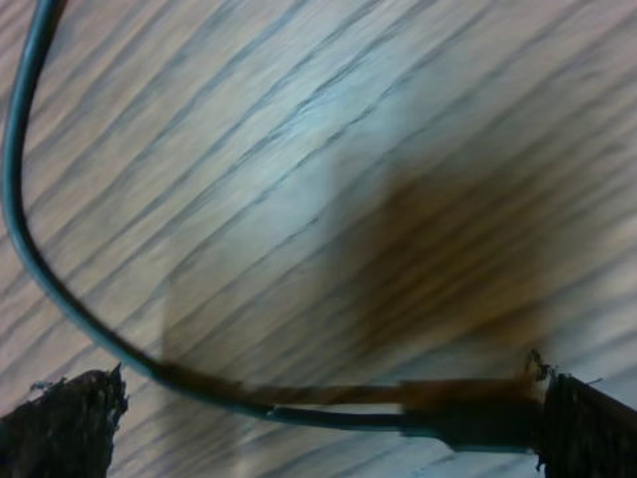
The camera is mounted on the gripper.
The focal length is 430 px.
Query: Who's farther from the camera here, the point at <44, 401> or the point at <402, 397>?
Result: the point at <402, 397>
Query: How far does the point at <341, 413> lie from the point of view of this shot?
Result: roughly 4.5 inches
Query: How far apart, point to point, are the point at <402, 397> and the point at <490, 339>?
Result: roughly 1.1 inches
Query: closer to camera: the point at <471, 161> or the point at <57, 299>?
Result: the point at <471, 161>
